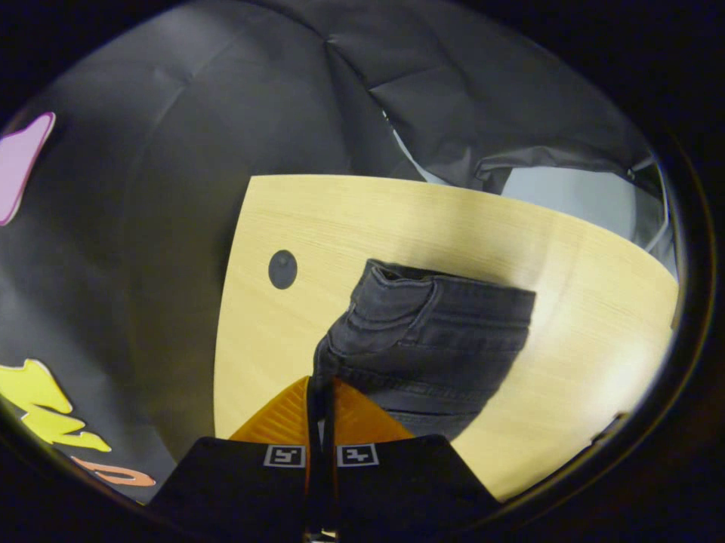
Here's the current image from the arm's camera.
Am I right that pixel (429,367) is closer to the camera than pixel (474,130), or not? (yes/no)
yes

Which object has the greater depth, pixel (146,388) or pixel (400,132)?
The more distant is pixel (400,132).

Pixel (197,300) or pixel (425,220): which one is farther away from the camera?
My answer is pixel (197,300).

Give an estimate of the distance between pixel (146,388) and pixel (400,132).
I'd say 959 mm.

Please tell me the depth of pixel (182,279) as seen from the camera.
The camera is 281 mm from pixel (182,279).

